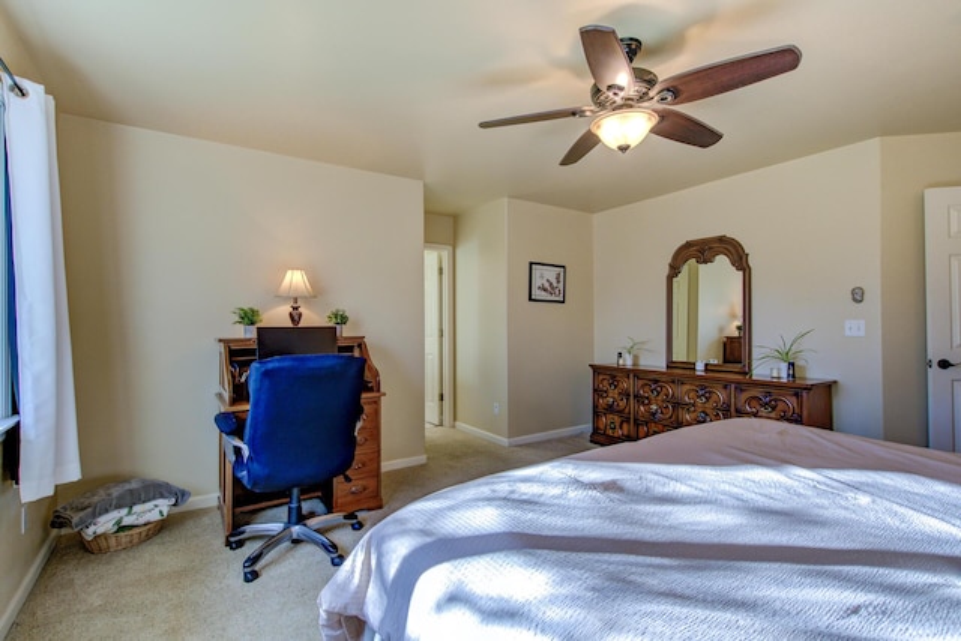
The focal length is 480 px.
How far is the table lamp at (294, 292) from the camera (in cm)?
313.7
